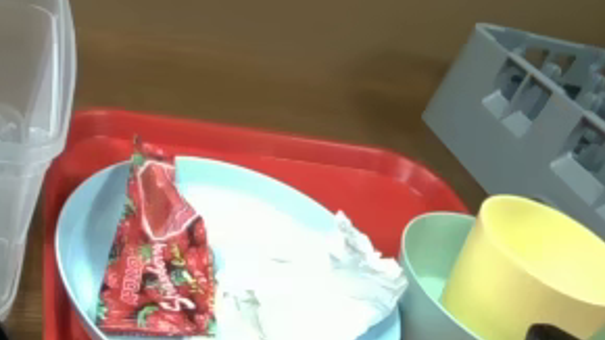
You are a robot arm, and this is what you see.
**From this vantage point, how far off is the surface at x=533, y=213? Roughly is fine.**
38 centimeters.

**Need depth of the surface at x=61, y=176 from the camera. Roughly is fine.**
40 centimeters.

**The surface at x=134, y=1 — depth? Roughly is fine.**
59 centimeters.

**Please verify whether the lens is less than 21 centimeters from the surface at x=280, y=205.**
No.

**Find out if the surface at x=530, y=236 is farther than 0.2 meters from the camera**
Yes.

